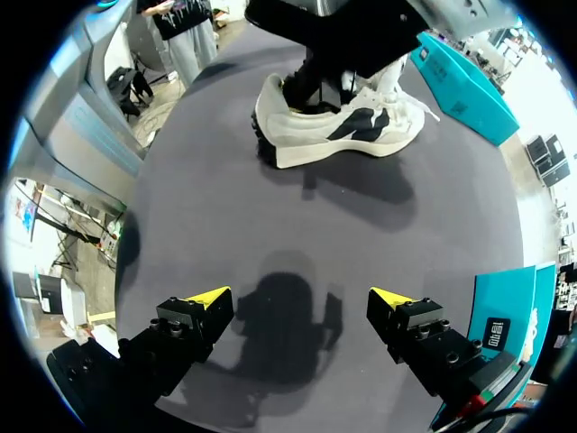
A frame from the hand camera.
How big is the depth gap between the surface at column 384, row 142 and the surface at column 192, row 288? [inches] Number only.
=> 1.4
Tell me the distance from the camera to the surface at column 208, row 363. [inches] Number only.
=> 7.2
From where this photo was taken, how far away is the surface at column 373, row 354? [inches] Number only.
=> 7.8
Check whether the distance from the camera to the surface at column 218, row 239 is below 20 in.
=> Yes
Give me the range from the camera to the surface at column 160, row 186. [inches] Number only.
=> 9.6
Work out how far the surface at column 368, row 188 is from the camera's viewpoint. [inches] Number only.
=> 10.1
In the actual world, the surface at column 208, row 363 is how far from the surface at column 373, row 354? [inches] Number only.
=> 8.9
